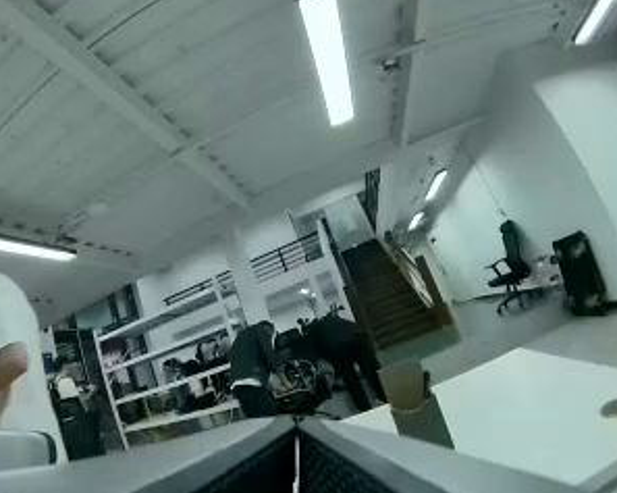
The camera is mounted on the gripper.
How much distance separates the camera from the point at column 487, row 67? About 2.98 meters.
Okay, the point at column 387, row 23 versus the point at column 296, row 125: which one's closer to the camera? The point at column 387, row 23 is closer to the camera.
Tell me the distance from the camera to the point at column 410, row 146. It's about 3.84 meters away.
